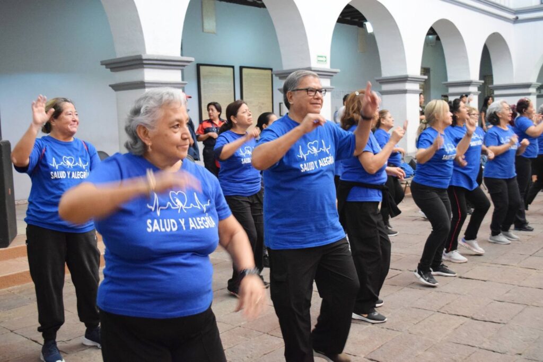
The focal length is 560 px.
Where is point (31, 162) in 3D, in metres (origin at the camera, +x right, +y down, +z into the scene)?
(-1.49, -0.12, 3.50)

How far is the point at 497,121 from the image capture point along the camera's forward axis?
6898 millimetres

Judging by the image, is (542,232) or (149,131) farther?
(542,232)

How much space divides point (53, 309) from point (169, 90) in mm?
2167

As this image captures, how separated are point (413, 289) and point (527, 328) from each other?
1.25 m

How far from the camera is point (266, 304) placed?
15.6 feet

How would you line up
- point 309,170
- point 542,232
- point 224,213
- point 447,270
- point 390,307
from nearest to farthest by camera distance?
point 224,213
point 309,170
point 390,307
point 447,270
point 542,232

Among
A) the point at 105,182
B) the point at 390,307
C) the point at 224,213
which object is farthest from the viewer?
the point at 390,307

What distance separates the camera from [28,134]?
3.28m

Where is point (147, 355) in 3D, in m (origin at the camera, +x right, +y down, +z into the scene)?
(-0.43, 0.61, 1.98)

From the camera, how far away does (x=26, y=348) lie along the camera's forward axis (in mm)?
3994

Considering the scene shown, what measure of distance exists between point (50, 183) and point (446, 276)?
12.4ft

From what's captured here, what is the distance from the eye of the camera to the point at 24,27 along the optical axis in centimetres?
914

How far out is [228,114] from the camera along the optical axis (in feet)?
17.2

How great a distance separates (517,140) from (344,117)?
3797 millimetres

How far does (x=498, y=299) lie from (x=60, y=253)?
3470 mm

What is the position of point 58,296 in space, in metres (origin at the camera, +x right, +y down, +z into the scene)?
(-1.38, 0.75, 3.67)

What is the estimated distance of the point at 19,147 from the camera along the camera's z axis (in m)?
3.36

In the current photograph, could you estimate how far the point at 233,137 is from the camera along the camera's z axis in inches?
203

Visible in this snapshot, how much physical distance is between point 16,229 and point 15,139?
745 cm

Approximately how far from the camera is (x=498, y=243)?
276 inches

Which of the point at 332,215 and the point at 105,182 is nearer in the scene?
the point at 105,182

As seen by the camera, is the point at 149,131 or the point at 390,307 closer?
the point at 149,131
